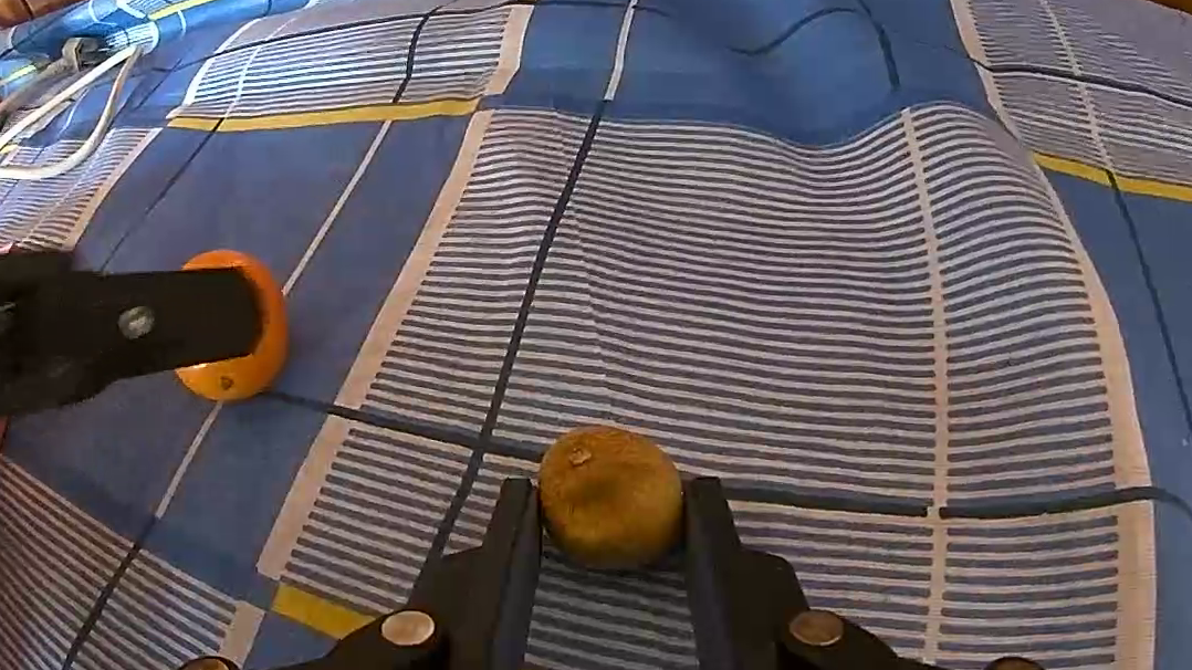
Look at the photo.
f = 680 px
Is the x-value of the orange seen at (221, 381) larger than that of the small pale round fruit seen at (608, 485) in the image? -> No.
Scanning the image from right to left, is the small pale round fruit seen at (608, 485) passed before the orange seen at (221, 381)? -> Yes.
